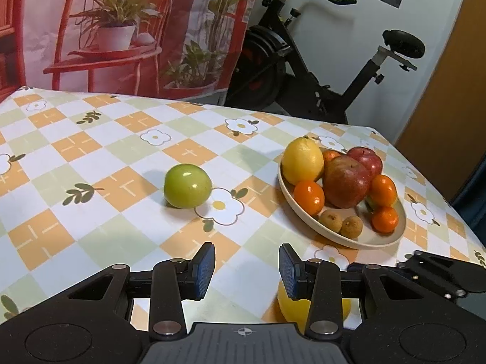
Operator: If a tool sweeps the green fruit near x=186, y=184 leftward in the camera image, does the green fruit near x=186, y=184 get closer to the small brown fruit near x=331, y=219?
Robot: no
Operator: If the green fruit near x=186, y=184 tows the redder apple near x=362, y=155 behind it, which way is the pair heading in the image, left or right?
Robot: left
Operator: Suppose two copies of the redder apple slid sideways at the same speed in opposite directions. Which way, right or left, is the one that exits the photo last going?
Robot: left
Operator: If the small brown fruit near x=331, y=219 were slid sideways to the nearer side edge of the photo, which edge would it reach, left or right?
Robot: right
